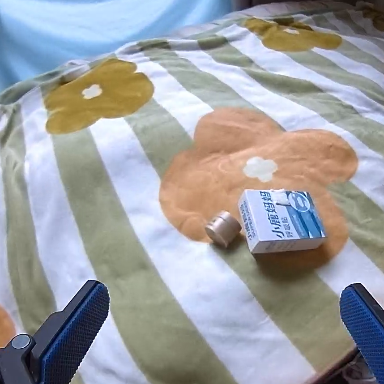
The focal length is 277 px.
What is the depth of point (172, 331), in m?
0.246
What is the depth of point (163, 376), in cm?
22.2
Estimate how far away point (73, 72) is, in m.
0.561
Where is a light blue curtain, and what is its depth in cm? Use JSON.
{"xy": [68, 8], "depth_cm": 65.5}
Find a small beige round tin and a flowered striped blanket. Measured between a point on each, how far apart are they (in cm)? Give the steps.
Small beige round tin: at (223, 225), depth ≈ 30.0 cm
Flowered striped blanket: at (118, 182), depth ≈ 38.0 cm
Difference across the image ≈ 16.4 cm
Depth difference = 38.0 - 30.0 = 8.0 cm
Total distance = √(difference across the image² + depth difference²) = √(16.4² + 8.0²) = 18.2 cm
